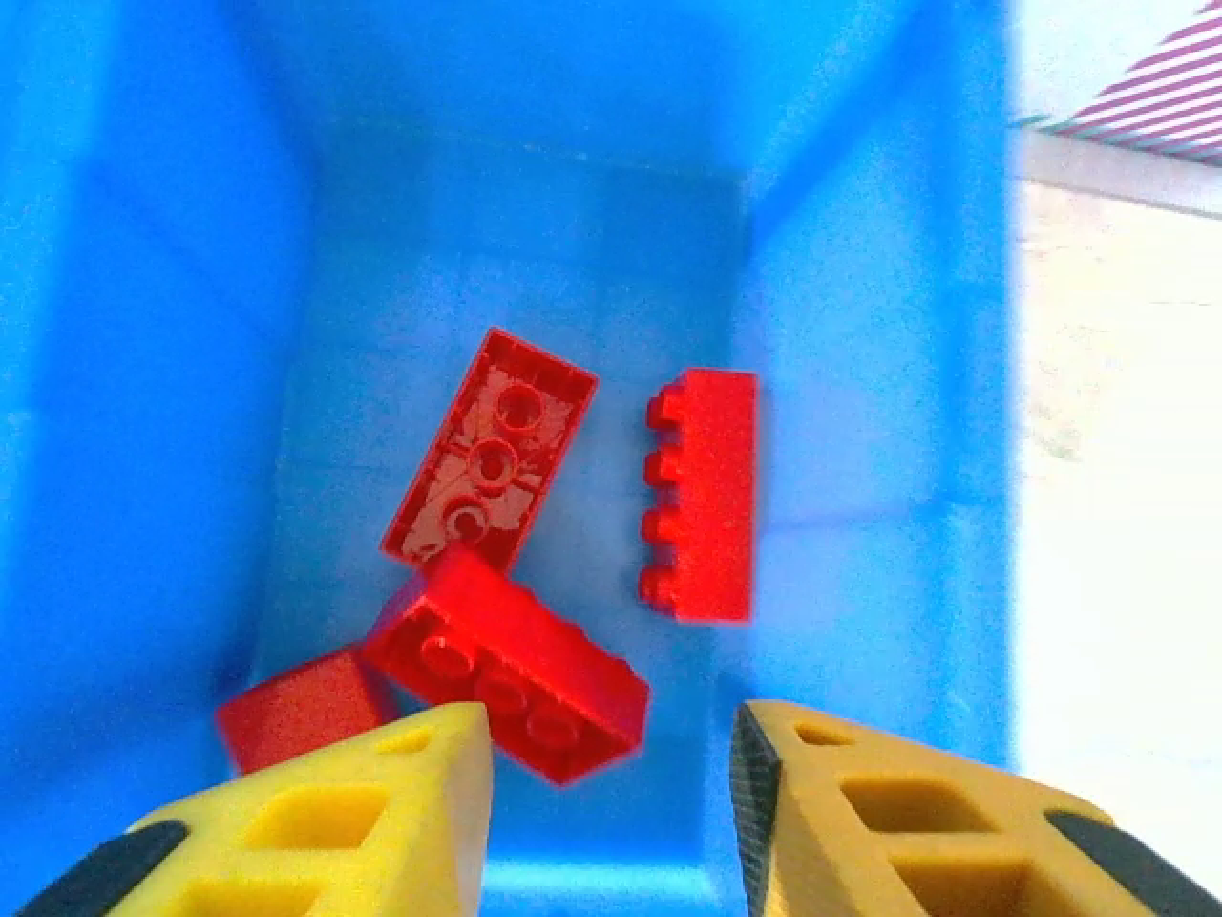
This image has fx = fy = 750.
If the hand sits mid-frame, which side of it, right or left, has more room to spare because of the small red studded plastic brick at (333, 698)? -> right
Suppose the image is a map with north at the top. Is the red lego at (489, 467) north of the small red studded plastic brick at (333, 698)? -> yes
